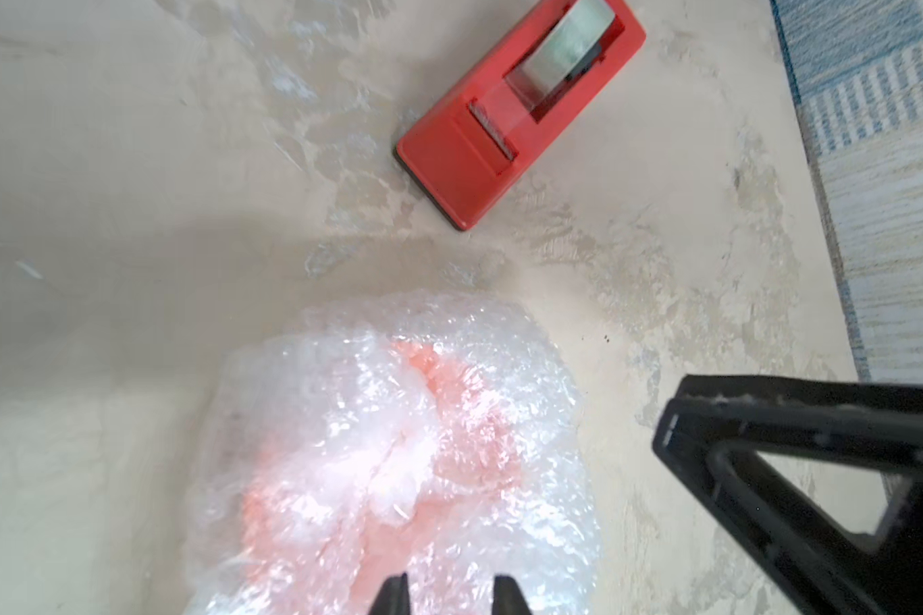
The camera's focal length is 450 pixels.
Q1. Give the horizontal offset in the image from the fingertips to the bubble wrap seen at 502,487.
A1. 0.018 m to the right

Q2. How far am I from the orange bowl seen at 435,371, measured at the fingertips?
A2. 0.093 m

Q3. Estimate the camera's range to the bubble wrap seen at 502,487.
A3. 0.187 m

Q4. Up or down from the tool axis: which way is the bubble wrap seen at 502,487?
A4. down

